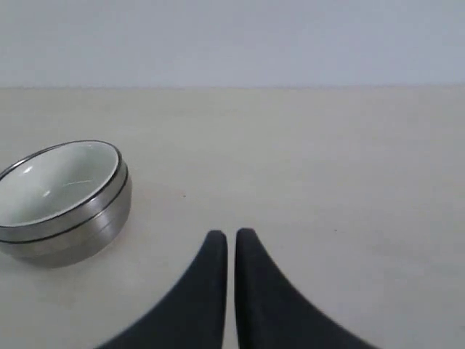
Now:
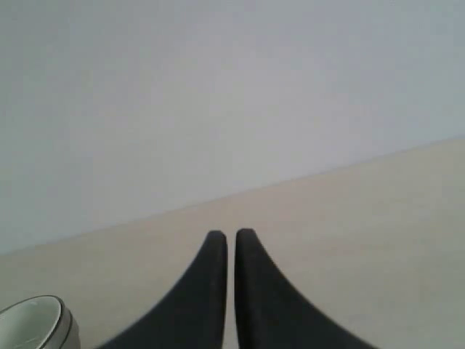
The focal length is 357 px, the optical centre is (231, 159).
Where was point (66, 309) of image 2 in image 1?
[123, 162]
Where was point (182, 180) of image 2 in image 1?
[261, 57]
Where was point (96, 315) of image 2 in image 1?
[148, 174]
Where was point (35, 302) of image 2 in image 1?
[92, 146]
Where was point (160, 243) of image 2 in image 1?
[223, 120]
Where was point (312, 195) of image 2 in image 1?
[412, 113]
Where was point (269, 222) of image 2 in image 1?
[351, 131]
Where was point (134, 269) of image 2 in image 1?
[193, 139]
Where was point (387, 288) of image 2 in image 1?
out of view
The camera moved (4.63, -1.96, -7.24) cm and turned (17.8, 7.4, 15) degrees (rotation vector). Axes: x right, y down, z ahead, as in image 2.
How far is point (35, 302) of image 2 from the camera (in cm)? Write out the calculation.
Match in image 1: (92, 146)
Lens distortion: small
Without the rotation = (92, 146) rotated by (-17.8, -7.4, -15) degrees = (43, 310)
Shift in x = 43 − 35 = 8 px, too small to triangulate
Depth ≈ 43.0 cm
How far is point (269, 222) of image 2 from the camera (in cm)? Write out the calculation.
Match in image 1: (351, 131)
Lens distortion: small
Without the rotation = (351, 131) rotated by (-17.8, -7.4, -15) degrees = (306, 217)
Shift in x = 306 − 269 = 37 px
Pixels from centre = 306 − 231 = 75 px
Depth = (focal length × move right − pixels from centre × move ahead) ÷ shift = (357 × 4.63 − 75 × (-7.24)) ÷ 37 = (1652.91 − (-543)) ÷ 37 = 2195.91 ÷ 37 = 59.3 cm
